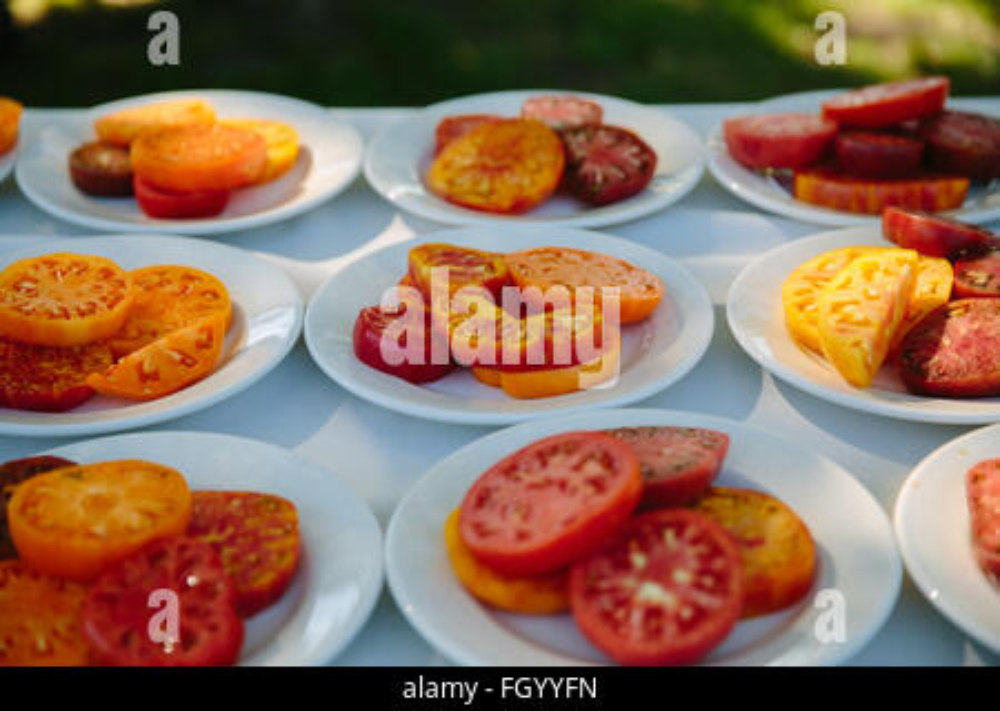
closer one (the yellow tomato slice at (865,312), the surface at (536,516)): the surface at (536,516)
distance camera to the orange tomato slice at (96,516): 74.9 centimeters
depth reading for the plate of red tomatoes at (641,547): 73.5 centimeters
farther item, the red tomato slice at (550,503) vs the surface at (361,472): the surface at (361,472)
